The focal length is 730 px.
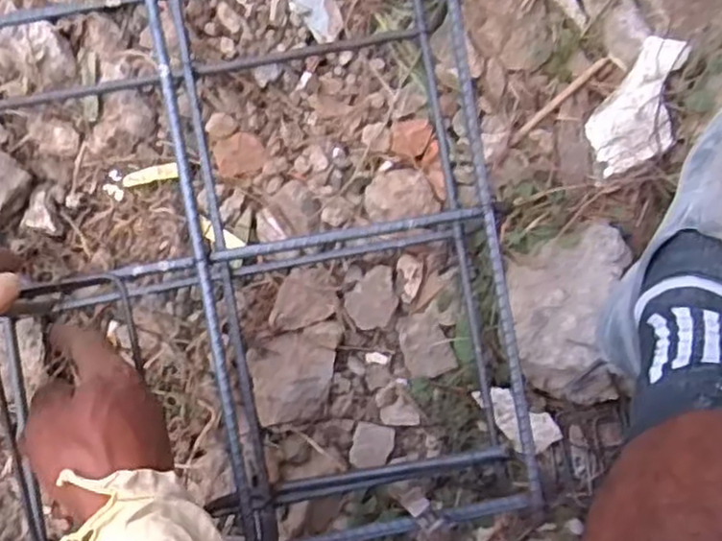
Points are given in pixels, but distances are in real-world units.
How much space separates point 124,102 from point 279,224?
175 millimetres

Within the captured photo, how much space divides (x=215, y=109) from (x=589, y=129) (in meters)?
0.333

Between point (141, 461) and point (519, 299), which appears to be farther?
point (519, 299)

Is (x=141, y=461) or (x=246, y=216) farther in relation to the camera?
(x=246, y=216)

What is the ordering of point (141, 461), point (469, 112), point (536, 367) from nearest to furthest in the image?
point (141, 461), point (469, 112), point (536, 367)

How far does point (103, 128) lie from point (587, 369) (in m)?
0.470

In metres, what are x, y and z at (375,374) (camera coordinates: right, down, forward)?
(0.014, 0.097, 0.679)

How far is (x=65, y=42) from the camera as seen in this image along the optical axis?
63.9 centimetres

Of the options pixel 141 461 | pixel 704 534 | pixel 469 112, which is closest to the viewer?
pixel 704 534

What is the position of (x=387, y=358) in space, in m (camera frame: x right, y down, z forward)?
(0.025, 0.082, 0.679)

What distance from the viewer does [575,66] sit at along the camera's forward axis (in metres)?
0.659

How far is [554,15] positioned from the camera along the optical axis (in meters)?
0.657

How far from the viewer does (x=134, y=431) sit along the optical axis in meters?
0.388

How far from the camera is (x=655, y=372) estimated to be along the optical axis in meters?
0.458

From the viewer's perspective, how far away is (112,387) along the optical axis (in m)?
0.402

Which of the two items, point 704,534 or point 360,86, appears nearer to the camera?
point 704,534

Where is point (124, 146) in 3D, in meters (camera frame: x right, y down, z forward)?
(-0.211, -0.111, 0.651)

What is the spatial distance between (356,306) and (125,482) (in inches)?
13.15

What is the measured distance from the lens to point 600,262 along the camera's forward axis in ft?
2.050

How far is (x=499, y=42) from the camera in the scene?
0.658m

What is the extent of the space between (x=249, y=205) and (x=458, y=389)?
0.254 meters

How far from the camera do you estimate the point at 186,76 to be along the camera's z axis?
0.617 metres

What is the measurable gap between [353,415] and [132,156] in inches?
12.18
